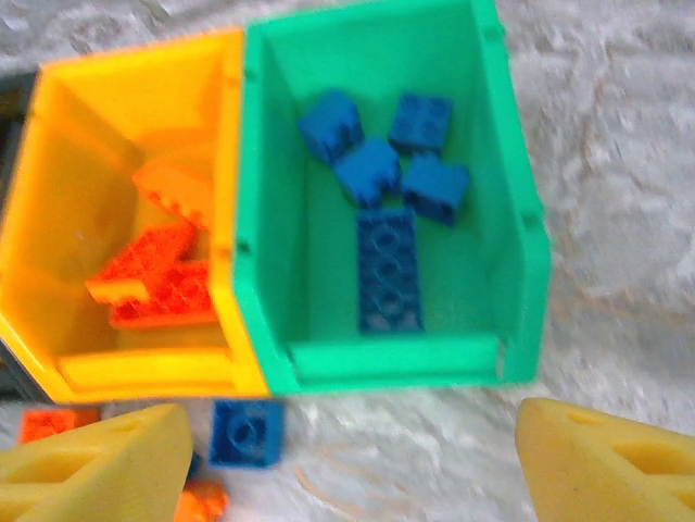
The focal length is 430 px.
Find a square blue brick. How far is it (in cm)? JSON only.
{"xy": [420, 124], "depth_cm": 23.9}
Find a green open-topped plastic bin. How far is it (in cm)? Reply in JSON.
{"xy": [377, 51], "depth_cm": 22.0}
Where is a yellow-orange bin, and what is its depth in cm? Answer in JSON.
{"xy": [110, 113], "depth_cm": 25.5}
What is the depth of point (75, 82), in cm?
23.2
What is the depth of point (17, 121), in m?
0.22
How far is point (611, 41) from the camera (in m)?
0.26
